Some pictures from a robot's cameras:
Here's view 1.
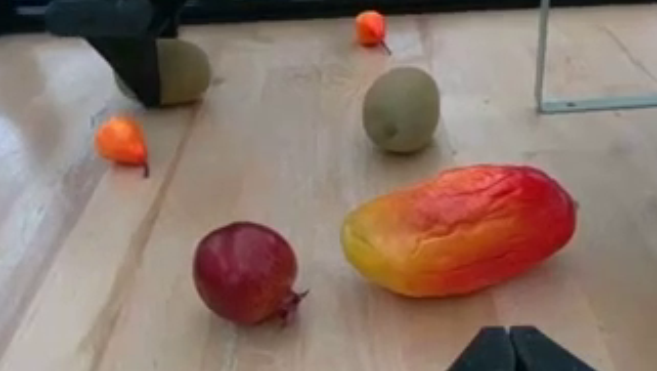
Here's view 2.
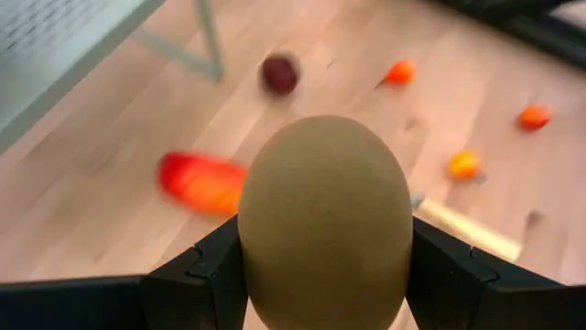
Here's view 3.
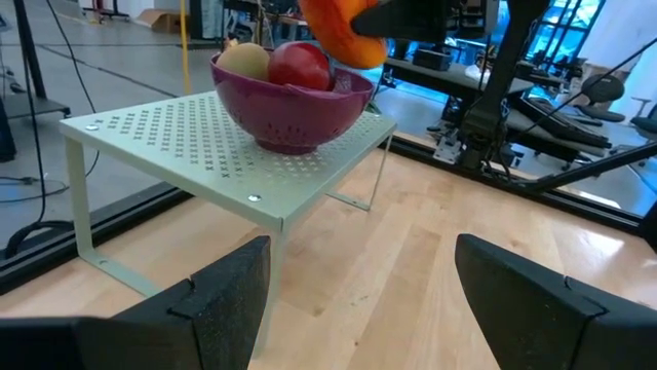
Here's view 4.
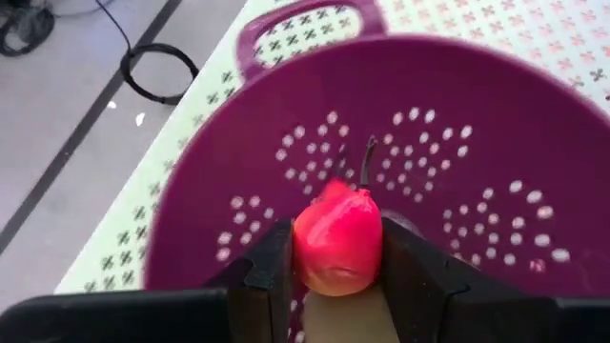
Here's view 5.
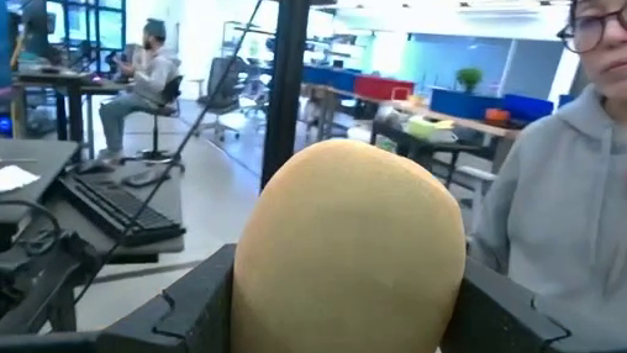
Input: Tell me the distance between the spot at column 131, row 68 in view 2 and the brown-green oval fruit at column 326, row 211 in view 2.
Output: 38.5 cm
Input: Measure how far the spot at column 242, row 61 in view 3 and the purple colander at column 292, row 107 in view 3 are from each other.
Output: Estimated: 7.0 cm.
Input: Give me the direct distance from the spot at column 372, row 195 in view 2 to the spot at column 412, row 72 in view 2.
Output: Around 35.2 cm, point to point.
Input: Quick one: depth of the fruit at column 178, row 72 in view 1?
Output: It's 54.1 cm away.
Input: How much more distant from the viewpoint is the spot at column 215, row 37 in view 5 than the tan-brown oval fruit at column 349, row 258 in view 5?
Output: I'd say 530.5 cm.
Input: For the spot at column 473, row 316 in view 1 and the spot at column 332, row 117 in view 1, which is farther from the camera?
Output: The spot at column 332, row 117 in view 1 is further away.
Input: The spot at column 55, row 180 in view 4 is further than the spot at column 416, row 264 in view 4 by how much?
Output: 125.5 cm more distance.
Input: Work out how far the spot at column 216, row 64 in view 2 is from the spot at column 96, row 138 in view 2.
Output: Straight line: 15.8 cm.
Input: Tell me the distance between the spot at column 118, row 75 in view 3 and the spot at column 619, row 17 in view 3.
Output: Roughly 546.5 cm.
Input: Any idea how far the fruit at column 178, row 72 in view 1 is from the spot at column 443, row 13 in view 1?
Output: roughly 31.5 cm
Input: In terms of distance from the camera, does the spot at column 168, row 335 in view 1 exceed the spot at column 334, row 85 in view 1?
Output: No
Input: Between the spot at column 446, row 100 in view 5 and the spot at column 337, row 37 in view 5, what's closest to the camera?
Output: The nearer one is the spot at column 446, row 100 in view 5.
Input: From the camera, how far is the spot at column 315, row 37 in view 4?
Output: Roughly 17.8 cm from the viewpoint.
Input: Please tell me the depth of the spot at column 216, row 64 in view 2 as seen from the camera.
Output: That's 35.0 cm.
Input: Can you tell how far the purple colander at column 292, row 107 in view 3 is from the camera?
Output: Estimated at 24.7 cm.
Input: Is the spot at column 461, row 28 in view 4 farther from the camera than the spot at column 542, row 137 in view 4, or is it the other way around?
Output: That would be the spot at column 461, row 28 in view 4.
